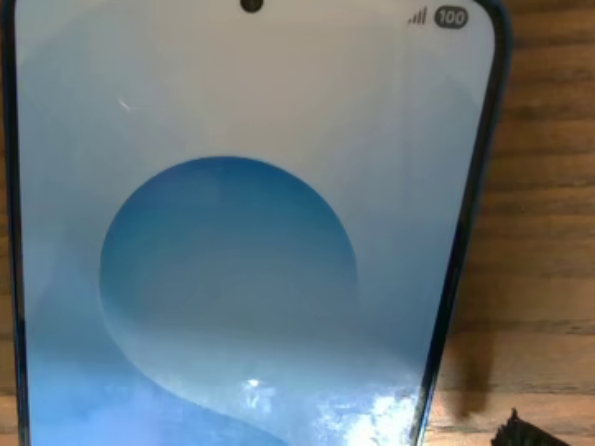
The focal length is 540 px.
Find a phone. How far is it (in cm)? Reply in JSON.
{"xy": [252, 106], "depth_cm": 8.1}
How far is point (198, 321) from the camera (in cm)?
9.2
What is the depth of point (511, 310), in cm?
9.7
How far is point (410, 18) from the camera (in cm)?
7.6
